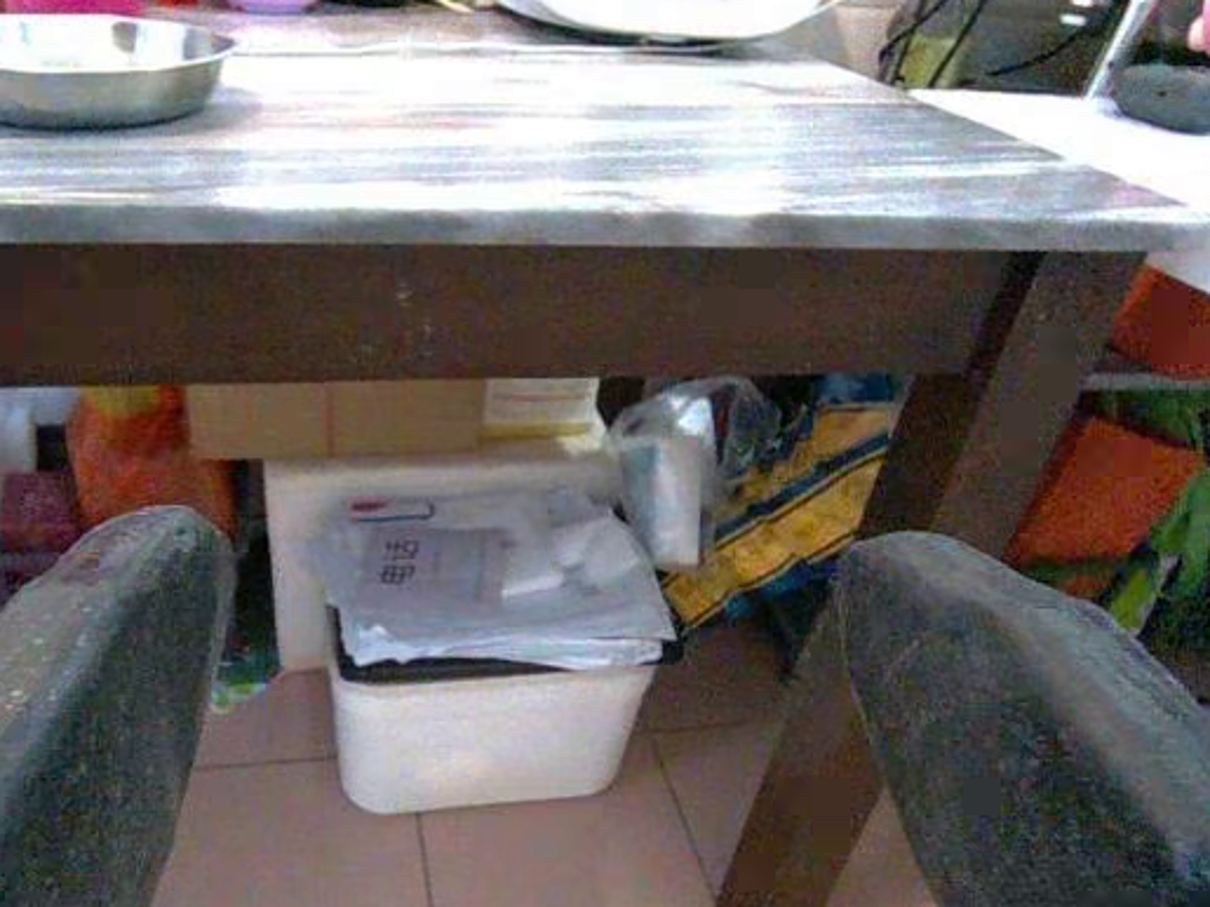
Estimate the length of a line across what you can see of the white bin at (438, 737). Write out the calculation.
Real size ≈ 28.6 cm
Edge pixels: (336, 737), (627, 739)
Apparent size = √((627 − 336)² + (739 − 737)²) = 291 px
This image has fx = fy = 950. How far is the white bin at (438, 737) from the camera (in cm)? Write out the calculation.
Distance = focal length × real size ÷ apparent size = 950 × 28.6 ÷ 291 = 93.4 cm
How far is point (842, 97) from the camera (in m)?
0.649
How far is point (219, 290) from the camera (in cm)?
41.3
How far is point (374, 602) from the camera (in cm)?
84.3
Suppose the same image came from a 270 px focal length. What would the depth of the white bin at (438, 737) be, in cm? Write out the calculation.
Distance = focal length × real size ÷ apparent size = 270 × 28.6 ÷ 291 = 26.5 cm
